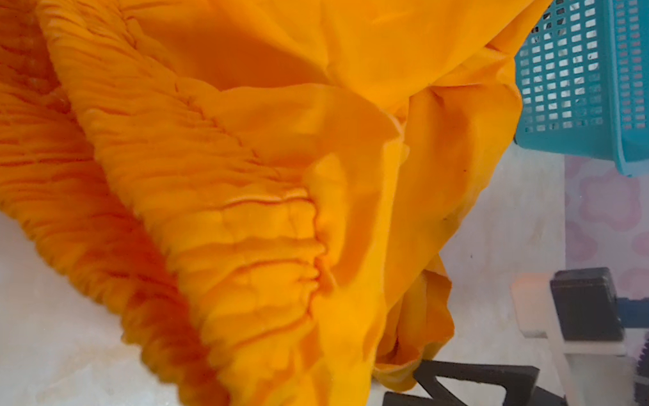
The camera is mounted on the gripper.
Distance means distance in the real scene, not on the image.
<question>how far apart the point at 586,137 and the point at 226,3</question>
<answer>roughly 44.7cm</answer>
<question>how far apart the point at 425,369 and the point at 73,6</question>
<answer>roughly 32.0cm</answer>
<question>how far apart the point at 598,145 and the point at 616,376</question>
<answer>roughly 31.5cm</answer>
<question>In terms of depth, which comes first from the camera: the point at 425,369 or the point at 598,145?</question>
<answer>Going with the point at 425,369.</answer>
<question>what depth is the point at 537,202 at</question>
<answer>That's 64.1cm.</answer>
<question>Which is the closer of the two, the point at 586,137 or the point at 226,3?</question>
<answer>It looks like the point at 226,3 is nearer.</answer>
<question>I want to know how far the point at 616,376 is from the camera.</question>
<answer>Depth: 25.4cm.</answer>
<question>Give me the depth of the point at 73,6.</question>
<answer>I'd say 14.2cm.</answer>
